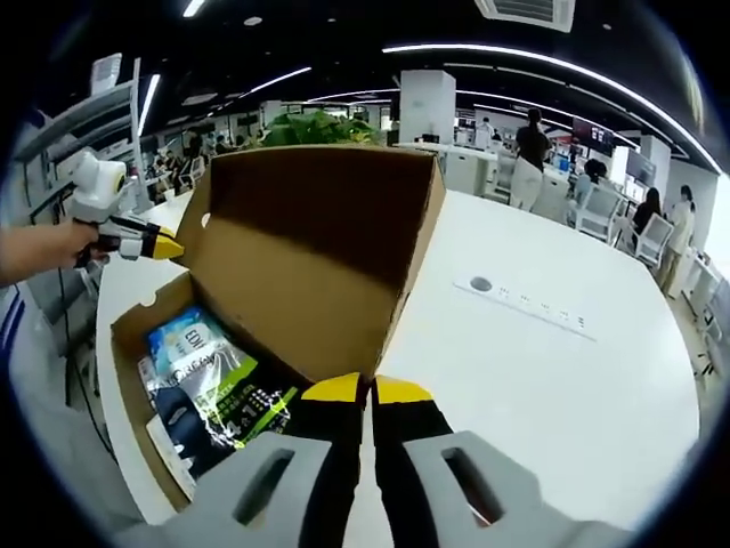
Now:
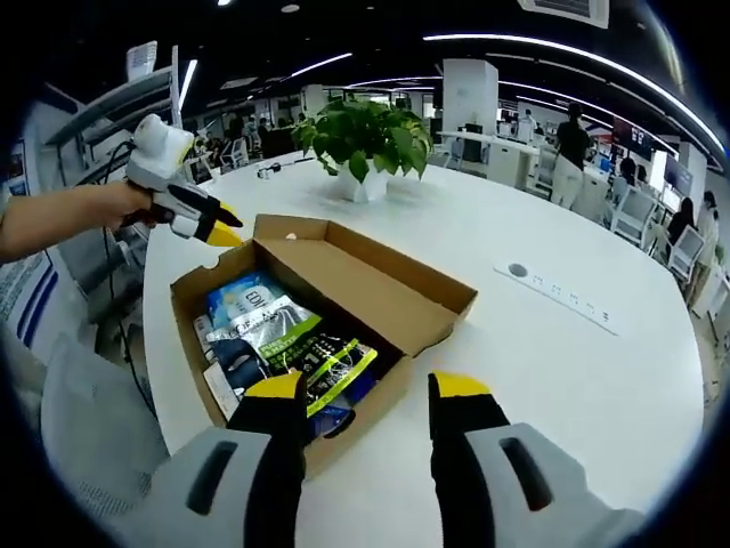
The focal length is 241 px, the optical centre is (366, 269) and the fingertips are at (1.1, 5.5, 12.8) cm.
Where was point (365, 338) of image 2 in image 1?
[301, 385]
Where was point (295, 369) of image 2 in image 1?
[233, 424]
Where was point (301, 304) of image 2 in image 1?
[238, 345]
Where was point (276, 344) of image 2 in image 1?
[213, 394]
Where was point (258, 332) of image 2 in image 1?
[195, 379]
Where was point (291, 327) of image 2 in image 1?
[227, 373]
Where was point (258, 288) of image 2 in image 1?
[197, 325]
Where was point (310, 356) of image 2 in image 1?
[247, 408]
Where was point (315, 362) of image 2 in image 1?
[252, 415]
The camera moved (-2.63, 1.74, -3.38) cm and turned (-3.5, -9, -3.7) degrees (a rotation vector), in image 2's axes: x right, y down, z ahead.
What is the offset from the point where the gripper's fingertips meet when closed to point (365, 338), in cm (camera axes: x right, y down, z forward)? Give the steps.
Same point in image 1: (301, 385)
Lens distortion: too large to triangulate
Depth ≈ 21.1 cm
Right of the camera ≈ -0.1 cm
Down from the camera ≈ 6.2 cm
From the fingertips = (right, down, depth) − fingertips = (-0.1, 6.2, 21.1) − (1.1, 5.5, 12.8) = (-1.2, 0.7, 8.3) cm
Would closing now pinch that exact spot? no
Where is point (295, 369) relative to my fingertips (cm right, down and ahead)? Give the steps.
Same point in image 1: (233, 424)
Lens distortion: too large to triangulate
Depth ≈ 19.2 cm
Right of the camera ≈ -6.1 cm
Down from the camera ≈ 8.7 cm
From the fingertips = (right, down, depth) − fingertips = (-6.1, 8.7, 19.2) − (1.1, 5.5, 12.8) = (-7.2, 3.2, 6.4) cm
Would closing now pinch that exact spot? no
